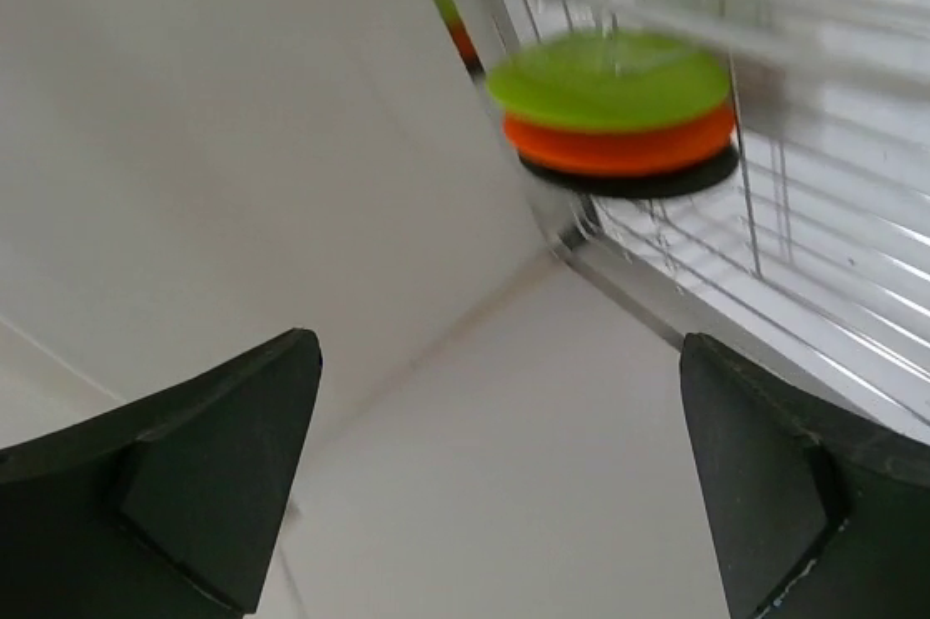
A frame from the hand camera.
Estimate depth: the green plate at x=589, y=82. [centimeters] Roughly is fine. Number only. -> 37
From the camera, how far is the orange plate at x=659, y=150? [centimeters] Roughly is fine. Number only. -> 37
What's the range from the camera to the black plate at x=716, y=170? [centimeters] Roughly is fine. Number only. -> 40
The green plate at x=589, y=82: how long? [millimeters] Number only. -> 141
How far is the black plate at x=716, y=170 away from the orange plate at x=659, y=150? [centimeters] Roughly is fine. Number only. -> 5
